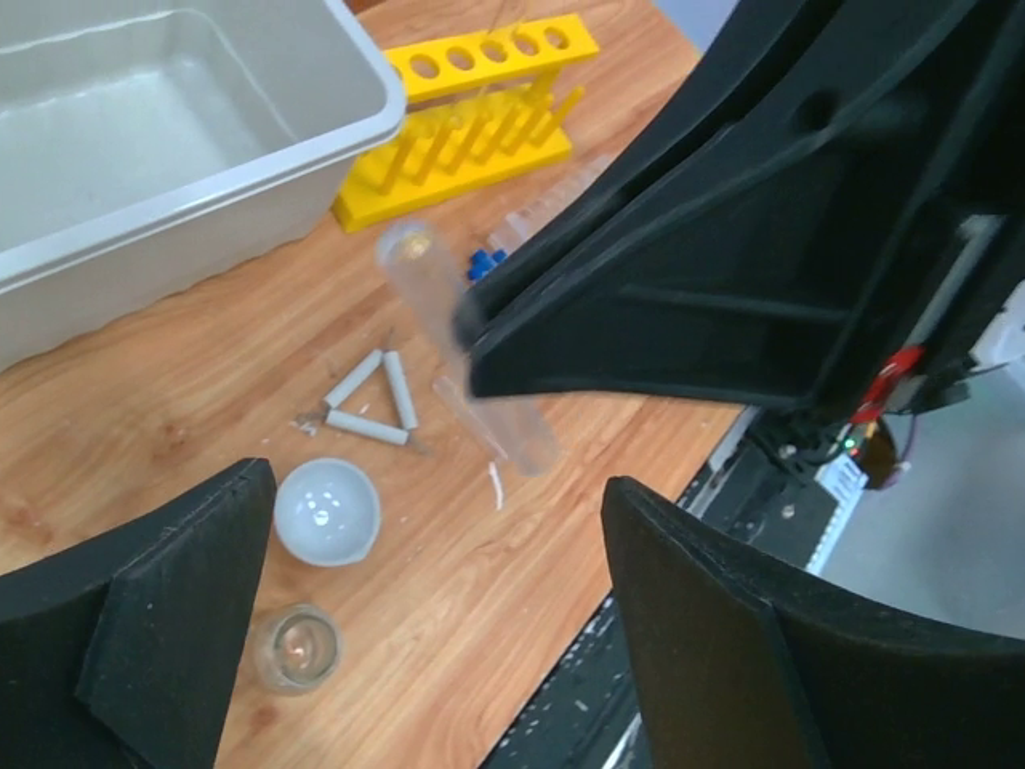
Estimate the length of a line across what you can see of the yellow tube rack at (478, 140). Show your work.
Actual span ~ 11.7 cm
Edge pixels: (435, 41), (484, 185)
Span in the image = sqrt((484 - 435)**2 + (185 - 41)**2) = 152 px
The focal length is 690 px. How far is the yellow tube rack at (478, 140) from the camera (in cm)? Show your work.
Distance from the camera = focal length * actual span / span in the image = 690 * 11.7 / 152 = 53.1 cm
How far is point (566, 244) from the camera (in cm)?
14.6
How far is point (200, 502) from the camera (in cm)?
11.4
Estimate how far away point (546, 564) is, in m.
0.481
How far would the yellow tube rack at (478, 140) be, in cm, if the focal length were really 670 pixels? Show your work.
Distance from the camera = focal length * actual span / span in the image = 670 * 11.7 / 152 = 51.6 cm
